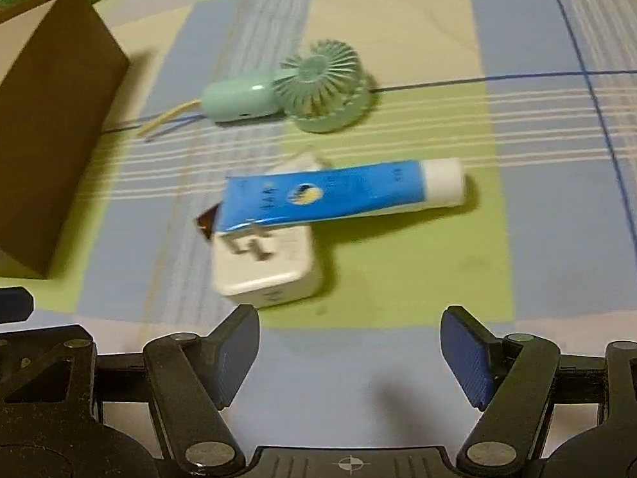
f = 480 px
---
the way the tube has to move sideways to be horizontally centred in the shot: left.
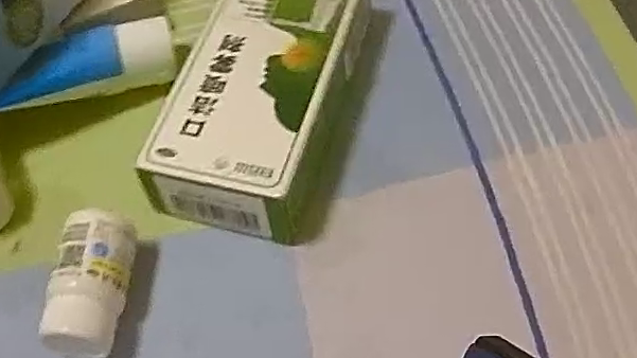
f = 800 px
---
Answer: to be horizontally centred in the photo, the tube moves right.
